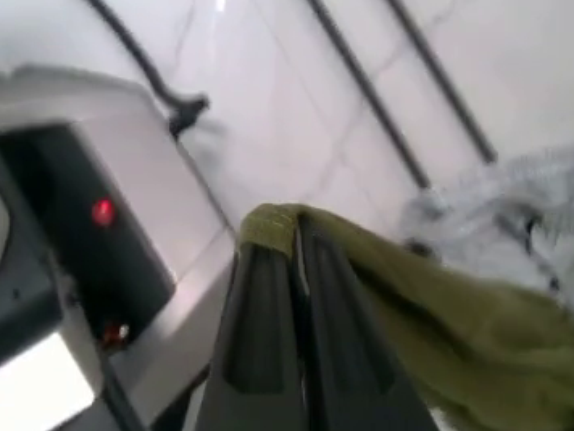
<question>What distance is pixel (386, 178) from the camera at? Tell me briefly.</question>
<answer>From the lens, pixel (386, 178) is about 97.3 cm away.</answer>
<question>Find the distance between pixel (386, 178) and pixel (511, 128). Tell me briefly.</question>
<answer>Between pixel (386, 178) and pixel (511, 128), the distance is 27.7 cm.</answer>
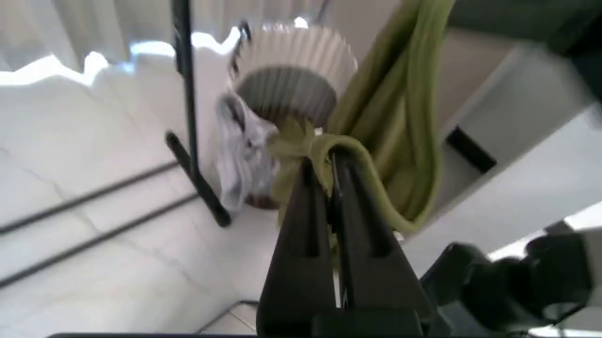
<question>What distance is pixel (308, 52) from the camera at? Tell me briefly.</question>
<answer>From the lens, pixel (308, 52) is about 96.0 cm away.</answer>
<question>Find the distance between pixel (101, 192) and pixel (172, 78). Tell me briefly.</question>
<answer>Between pixel (101, 192) and pixel (172, 78), the distance is 56.1 cm.</answer>
